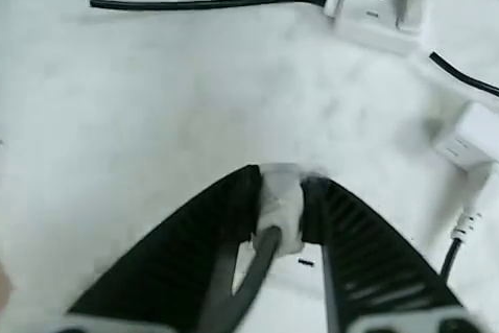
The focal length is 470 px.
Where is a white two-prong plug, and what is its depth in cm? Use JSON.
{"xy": [278, 209], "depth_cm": 12.2}
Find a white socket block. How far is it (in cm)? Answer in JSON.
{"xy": [371, 9], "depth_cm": 25.3}
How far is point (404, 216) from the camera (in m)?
0.23
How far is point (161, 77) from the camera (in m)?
0.24
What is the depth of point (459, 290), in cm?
21.5
